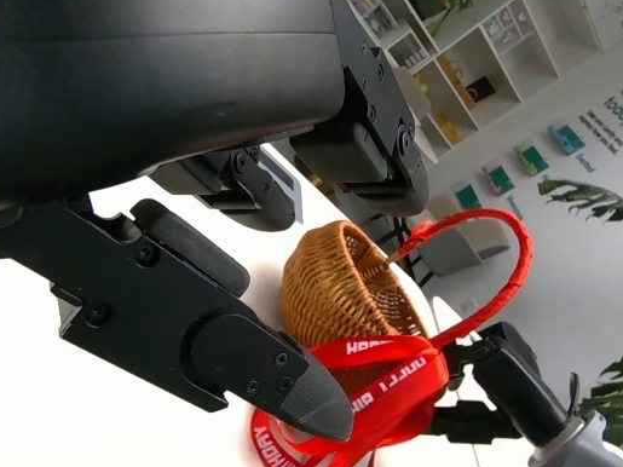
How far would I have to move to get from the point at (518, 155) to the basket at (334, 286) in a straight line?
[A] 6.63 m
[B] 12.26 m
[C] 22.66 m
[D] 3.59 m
[D] 3.59 m
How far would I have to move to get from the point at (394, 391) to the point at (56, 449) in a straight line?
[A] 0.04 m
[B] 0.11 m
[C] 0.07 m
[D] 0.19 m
[D] 0.19 m
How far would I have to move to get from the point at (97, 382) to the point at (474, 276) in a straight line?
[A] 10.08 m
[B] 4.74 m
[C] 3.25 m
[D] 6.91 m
[C] 3.25 m
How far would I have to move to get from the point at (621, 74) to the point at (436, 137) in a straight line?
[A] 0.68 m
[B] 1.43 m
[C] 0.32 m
[B] 1.43 m
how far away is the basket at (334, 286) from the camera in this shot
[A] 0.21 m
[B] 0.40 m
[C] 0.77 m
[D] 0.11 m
[B] 0.40 m
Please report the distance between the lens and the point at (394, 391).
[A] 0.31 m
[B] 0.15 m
[A] 0.31 m
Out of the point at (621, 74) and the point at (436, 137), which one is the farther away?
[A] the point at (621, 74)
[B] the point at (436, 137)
[B] the point at (436, 137)
